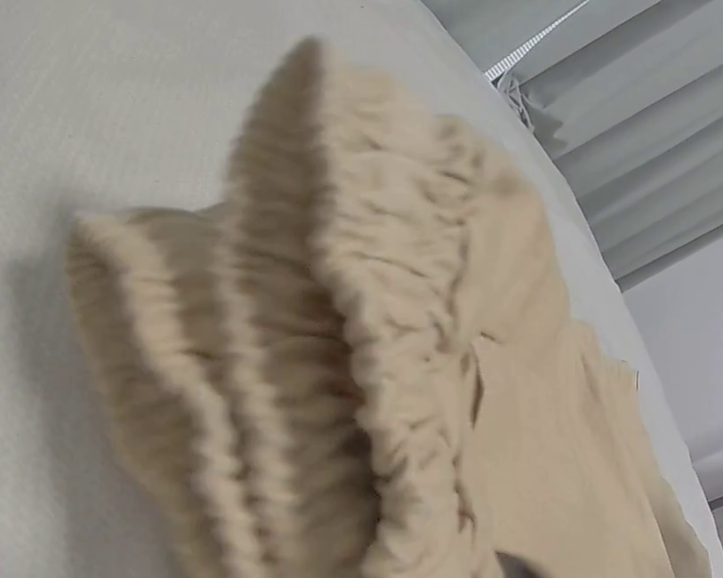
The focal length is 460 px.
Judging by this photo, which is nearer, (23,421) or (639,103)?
(23,421)

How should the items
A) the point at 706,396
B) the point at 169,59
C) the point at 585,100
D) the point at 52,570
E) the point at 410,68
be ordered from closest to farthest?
the point at 52,570
the point at 169,59
the point at 410,68
the point at 585,100
the point at 706,396

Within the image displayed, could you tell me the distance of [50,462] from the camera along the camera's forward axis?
66 millimetres

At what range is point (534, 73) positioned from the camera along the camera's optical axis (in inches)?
48.53

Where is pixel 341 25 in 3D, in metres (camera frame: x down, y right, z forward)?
(-0.190, -0.017, 0.309)

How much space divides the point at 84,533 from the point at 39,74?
108 millimetres

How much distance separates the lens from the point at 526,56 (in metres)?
1.186

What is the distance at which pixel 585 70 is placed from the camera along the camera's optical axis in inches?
47.15

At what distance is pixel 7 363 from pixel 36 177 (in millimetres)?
43

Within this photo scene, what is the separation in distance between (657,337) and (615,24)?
4.586 feet

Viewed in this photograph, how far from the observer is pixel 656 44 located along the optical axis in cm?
109.3

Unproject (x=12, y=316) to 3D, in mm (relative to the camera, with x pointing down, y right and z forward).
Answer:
(4, -63, 73)

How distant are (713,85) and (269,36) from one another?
1658mm

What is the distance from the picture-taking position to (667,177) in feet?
5.010

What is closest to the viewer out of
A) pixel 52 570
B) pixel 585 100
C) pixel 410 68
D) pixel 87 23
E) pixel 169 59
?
pixel 52 570

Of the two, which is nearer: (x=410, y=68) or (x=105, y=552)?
(x=105, y=552)

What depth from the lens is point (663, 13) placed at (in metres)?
1.028

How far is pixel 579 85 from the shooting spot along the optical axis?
1.224 m

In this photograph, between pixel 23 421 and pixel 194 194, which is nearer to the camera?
pixel 23 421

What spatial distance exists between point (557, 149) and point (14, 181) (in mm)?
1615

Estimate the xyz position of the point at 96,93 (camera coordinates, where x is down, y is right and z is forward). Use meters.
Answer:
(-0.053, -0.072, 0.112)

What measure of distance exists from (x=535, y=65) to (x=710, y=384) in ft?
5.138

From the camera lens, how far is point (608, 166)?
1.525 metres
